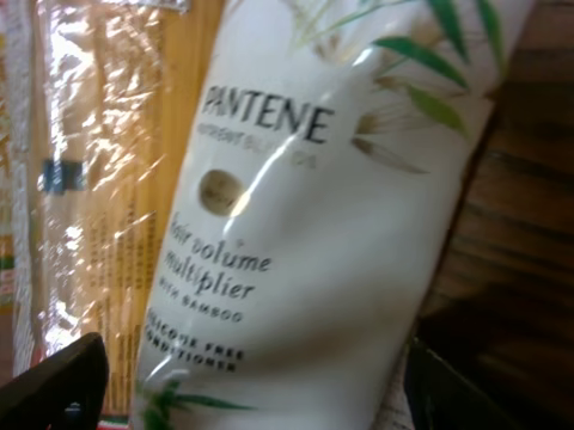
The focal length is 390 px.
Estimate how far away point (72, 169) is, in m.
0.102
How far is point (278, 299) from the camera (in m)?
0.075
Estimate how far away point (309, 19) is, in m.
0.067
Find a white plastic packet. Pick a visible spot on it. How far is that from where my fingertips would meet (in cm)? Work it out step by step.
Where the fingertips would meet: pixel (254, 355), depth ≈ 9.5 cm
White plastic packet: pixel (352, 83), depth ≈ 6.3 cm
Forward = object depth - fingertip depth = 6.3 - 9.5 = -3.2 cm
Right of the fingertips ≈ 1.6 cm
Down from the fingertips ≈ -5.6 cm
Total distance = √(forward² + right² + down²) = √((-3.2)² + 1.6² + (-5.6)²) = 6.6 cm
